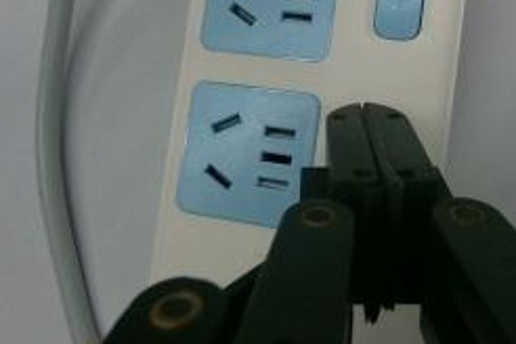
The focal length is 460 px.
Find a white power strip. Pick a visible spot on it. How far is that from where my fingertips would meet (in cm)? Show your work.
Where the fingertips would meet: pixel (366, 141), depth ≈ 11.4 cm
White power strip: pixel (282, 63), depth ≈ 11.6 cm
Ahead = object depth - fingertip depth = 11.6 - 11.4 = 0.2 cm
Right of the fingertips ≈ -2.1 cm
Down from the fingertips ≈ -2.0 cm
Straight-line distance = √(ahead² + right² + down²) = √(0.2² + (-2.1)² + (-2.0)²) = 2.9 cm
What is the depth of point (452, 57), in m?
0.110
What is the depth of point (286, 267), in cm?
6.0
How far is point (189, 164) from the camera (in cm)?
11.7
